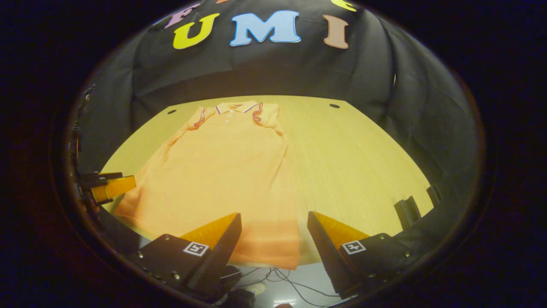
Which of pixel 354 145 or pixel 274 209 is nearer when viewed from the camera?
pixel 274 209

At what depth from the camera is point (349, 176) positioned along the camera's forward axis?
0.806ft

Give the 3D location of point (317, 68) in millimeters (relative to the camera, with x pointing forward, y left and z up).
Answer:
(547, -231, 536)

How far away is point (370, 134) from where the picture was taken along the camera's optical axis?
0.378 meters

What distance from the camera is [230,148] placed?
308 millimetres

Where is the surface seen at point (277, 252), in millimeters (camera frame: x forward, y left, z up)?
(140, -5, -143)

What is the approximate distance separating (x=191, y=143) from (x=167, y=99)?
65.0 cm

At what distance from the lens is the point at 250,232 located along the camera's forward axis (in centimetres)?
16.3

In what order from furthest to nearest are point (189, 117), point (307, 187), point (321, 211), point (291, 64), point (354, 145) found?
point (291, 64) → point (189, 117) → point (354, 145) → point (307, 187) → point (321, 211)

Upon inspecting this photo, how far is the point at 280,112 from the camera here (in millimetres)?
483

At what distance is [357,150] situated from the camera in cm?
31.2

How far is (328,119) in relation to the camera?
45.3 centimetres

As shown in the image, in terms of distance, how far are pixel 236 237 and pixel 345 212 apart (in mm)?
172

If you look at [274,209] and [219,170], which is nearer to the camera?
[274,209]

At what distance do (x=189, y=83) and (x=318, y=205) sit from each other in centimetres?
86.1

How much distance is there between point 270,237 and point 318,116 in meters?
0.467

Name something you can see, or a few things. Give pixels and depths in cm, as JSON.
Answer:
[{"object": "table", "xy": [354, 162], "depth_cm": 27.7}, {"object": "orange polo shirt", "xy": [222, 167], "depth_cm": 26.1}]

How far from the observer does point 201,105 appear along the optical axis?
1.933 feet
